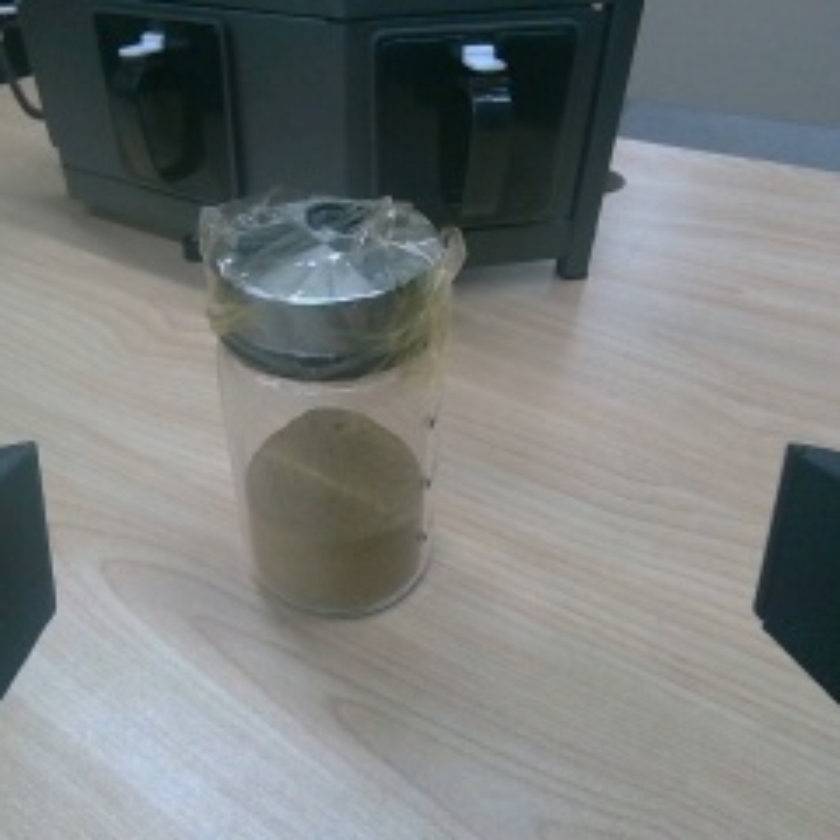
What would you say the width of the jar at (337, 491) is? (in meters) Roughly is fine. 0.06 m
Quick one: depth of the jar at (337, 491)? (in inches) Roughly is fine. 8 in
